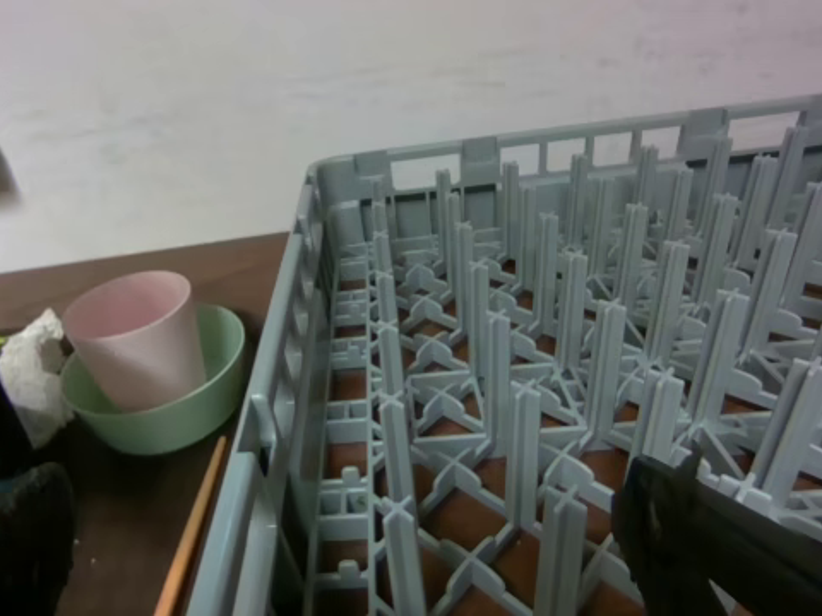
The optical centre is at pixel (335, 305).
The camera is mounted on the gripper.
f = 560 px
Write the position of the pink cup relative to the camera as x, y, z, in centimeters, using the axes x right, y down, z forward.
(-13.3, -0.2, 35.1)
